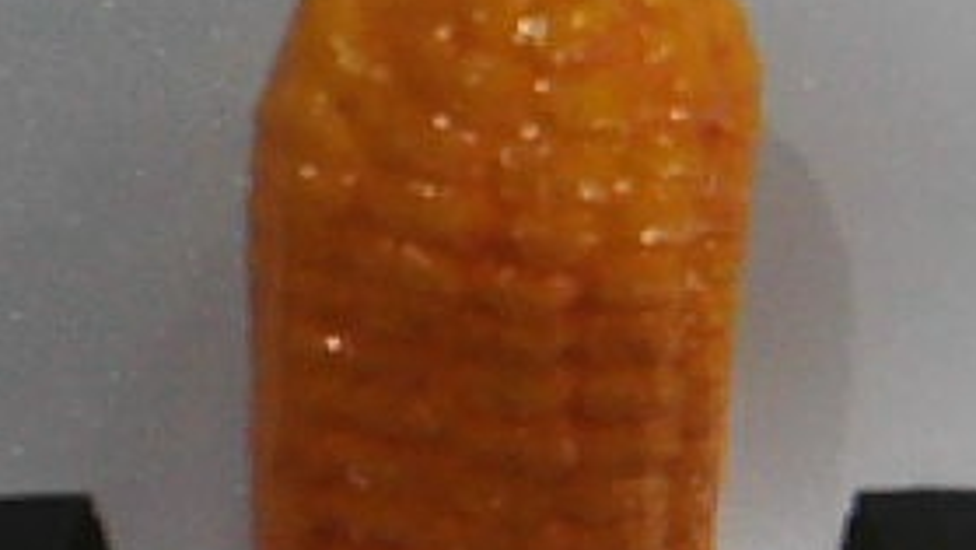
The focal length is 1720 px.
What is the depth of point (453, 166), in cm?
13.9
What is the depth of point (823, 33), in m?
0.18
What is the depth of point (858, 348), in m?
0.18
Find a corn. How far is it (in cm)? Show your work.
Location: (501, 176)
Edges: (257, 450), (718, 450)
Span in the image = 718 - 257 = 461 px
Actual span ~ 3.9 cm
Distance from the camera = focal length * actual span / span in the image = 1720 * 3.9 / 461 = 14.6 cm
